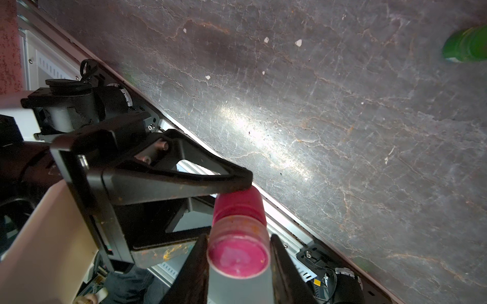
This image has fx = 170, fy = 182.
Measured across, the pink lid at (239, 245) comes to 3 cm.
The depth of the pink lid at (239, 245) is 8 cm.
